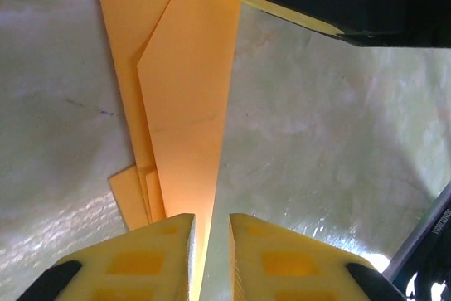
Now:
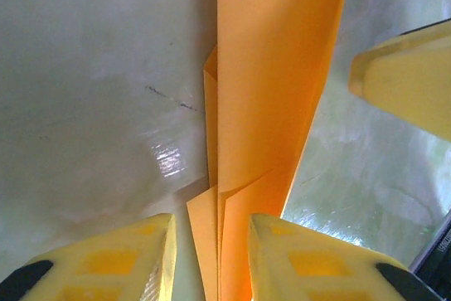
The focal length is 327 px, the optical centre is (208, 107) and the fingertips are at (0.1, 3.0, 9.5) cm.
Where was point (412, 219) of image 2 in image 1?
[393, 202]
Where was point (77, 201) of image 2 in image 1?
[10, 200]
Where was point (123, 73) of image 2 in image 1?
[40, 90]
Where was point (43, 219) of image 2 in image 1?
out of view
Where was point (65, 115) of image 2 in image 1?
out of view
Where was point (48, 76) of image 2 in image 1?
out of view
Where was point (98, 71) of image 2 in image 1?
[15, 91]
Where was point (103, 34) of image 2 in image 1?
[16, 60]
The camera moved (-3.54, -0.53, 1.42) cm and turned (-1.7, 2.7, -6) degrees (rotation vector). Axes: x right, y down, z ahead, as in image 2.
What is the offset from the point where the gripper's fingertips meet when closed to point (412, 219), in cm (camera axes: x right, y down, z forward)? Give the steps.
Match in image 1: (393, 202)
Lens distortion: small
Without the rotation = (393, 202) rotated by (1.7, -2.7, 6) degrees = (362, 207)
Shift in x = 362 - 412 = -50 px
Pixels from centre = 362 - 208 = 154 px
Depth = (focal length · move right - pixels from centre · move ahead) / shift = (327 · (-3.54) - 154 · 1.42) / (-50) = (-1157.58 - 218.68) / (-50) = -1376.26 / (-50) = 27.5 cm
Right of the camera ≈ 17.4 cm
Down from the camera ≈ 9.6 cm
Offset = (right, down, depth) - fingertips = (17.4, 9.6, 27.5) - (0.1, 3.0, 9.5) = (17.3, 6.6, 18.0) cm
Is that point where the fingertips would close? no
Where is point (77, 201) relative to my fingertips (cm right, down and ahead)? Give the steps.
Match in image 1: (10, 200)
Lens distortion: small
Without the rotation = (10, 200) rotated by (1.7, -2.7, 6) degrees = (-19, 170)
Shift in x = -19 - 77 = -96 px
Pixels from centre = -19 - 208 = -227 px
Depth = (focal length · move right - pixels from centre · move ahead) / shift = (327 · (-3.54) - (-227) · 1.42) / (-96) = (-1157.58 - (-322.34)) / (-96) = -835.24 / (-96) = 8.7 cm
Right of the camera = (x - centre x) · depth / focal length = (77 - 208) · 8.7 / 327 = -3.5 cm
Down from the camera = (y - centre y) · depth / focal length = (201 - 107) · 8.7 / 327 = 2.5 cm
Offset = (right, down, depth) - fingertips = (-3.5, 2.5, 8.7) - (0.1, 3.0, 9.5) = (-3.6, -0.5, -0.8) cm
Is that point where the fingertips would close? maybe
